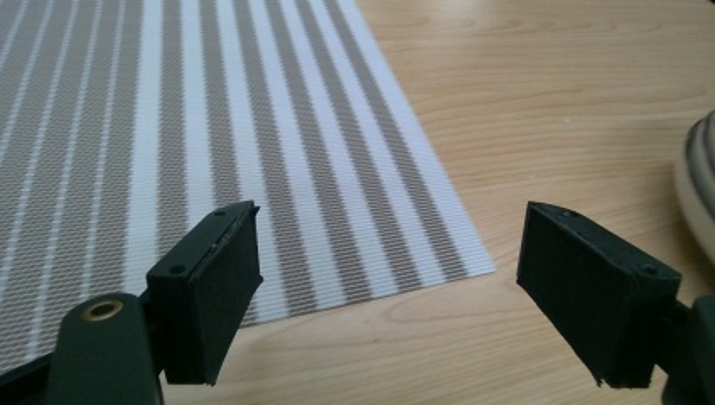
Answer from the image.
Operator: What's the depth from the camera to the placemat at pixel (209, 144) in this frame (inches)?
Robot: 7.0 inches
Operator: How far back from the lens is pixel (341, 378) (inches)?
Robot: 5.1 inches
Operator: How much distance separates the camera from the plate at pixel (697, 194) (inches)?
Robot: 7.0 inches
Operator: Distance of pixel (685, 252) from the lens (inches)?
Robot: 7.7 inches
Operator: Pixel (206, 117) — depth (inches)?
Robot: 7.4 inches
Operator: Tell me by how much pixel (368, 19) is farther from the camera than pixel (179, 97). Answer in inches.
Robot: 3.4 inches
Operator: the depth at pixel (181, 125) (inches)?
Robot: 7.2 inches
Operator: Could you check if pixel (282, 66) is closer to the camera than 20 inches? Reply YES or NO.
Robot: YES
